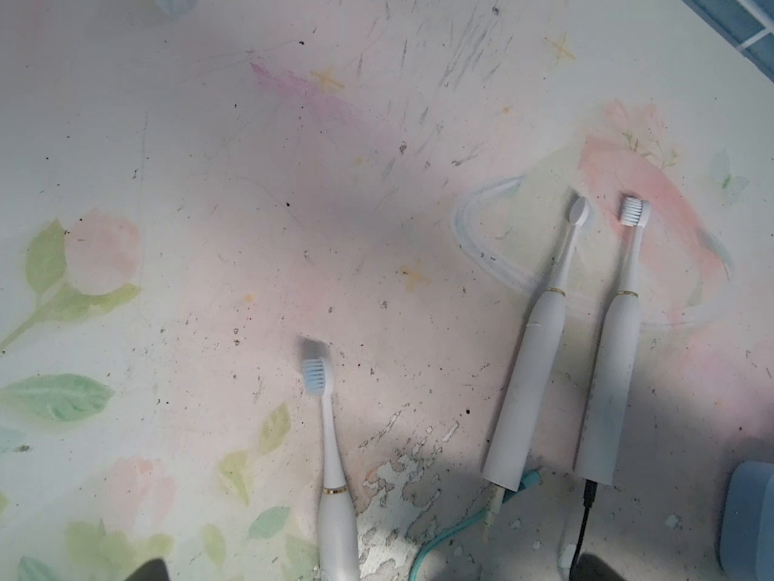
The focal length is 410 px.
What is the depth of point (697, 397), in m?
0.345
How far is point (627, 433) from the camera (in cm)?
32.5
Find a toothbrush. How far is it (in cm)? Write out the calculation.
Pixel: (506, 458)
Endpoints: (484, 534), (584, 197)
Apparent size = sqrt((584 - 484)^2 + (534 - 197)^2) = 352 px
Real size ≈ 24.9 cm
Distance from the camera = focal length * real size / apparent size = 410 * 24.9 / 352 = 29.0 cm
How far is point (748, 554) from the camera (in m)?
0.319
